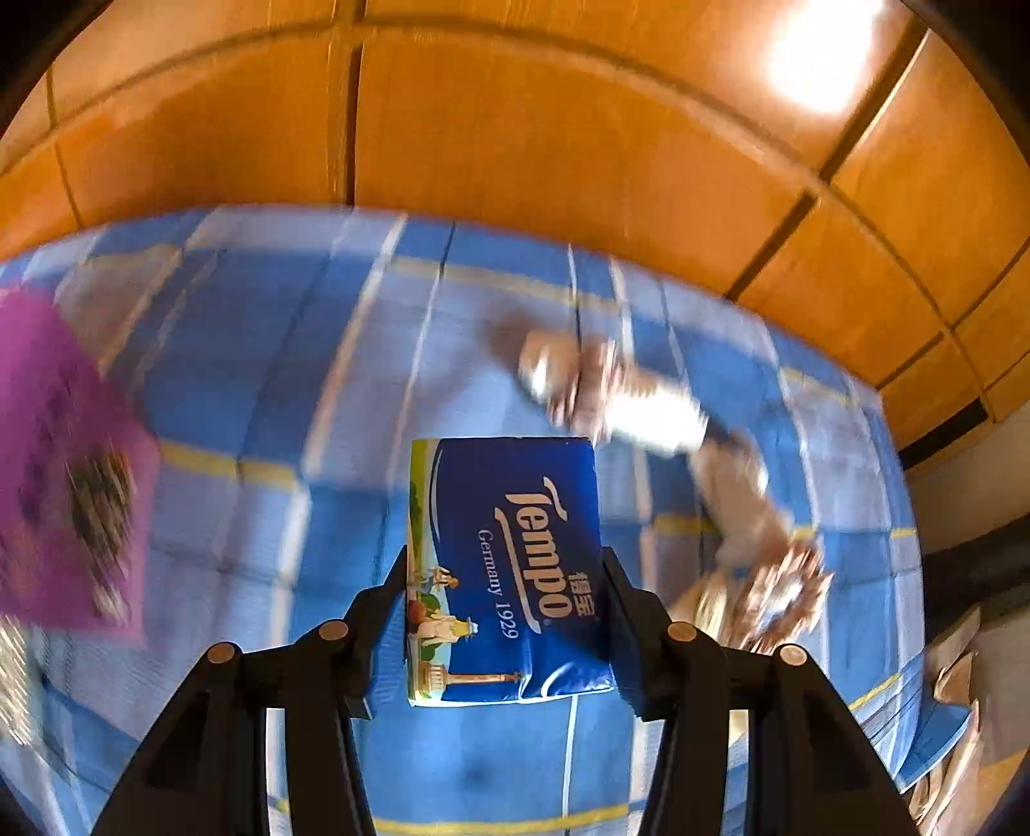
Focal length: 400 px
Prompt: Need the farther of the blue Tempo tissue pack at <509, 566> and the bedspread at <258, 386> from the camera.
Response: That would be the bedspread.

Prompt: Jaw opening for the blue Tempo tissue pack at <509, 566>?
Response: About 4.9 centimetres across.

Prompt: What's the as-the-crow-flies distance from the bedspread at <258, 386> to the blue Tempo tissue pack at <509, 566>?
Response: 17.3 centimetres or so.

